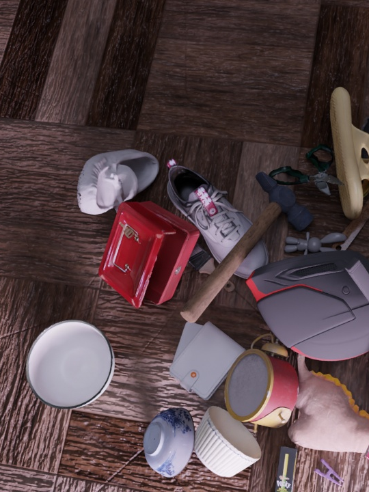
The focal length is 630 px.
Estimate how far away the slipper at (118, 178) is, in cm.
112.7
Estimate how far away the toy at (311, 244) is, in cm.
113.8
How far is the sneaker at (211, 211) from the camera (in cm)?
113.1
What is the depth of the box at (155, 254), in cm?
111.6
